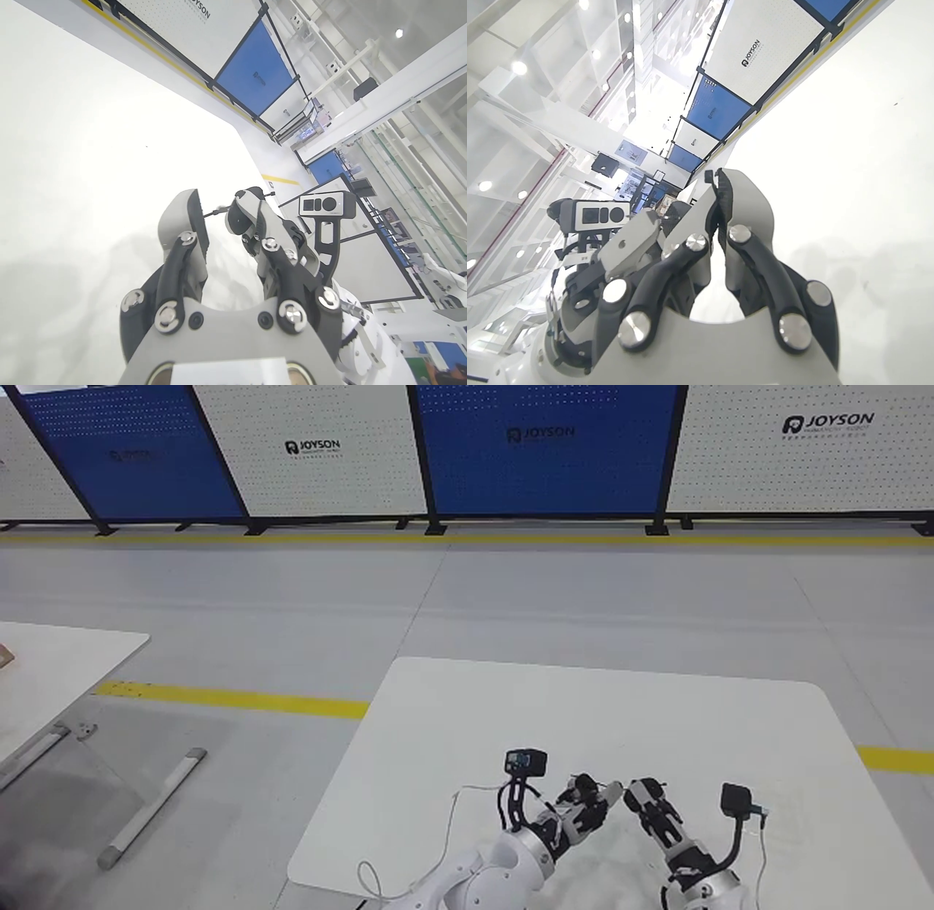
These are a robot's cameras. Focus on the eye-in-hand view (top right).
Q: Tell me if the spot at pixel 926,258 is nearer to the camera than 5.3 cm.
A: No.
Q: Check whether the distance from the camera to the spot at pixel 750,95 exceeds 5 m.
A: No.
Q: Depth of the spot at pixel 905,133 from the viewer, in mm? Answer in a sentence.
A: The depth of the spot at pixel 905,133 is 166 mm.
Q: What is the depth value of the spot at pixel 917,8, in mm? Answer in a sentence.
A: The spot at pixel 917,8 appears at a camera distance of 210 mm.
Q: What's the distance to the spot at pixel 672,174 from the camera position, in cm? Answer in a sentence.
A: Along the camera's viewing axis, the spot at pixel 672,174 is 584.0 cm out.
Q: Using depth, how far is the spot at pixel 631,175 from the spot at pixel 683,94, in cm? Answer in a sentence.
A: A string stretched from the spot at pixel 631,175 to the spot at pixel 683,94 would measure 259.7 cm.
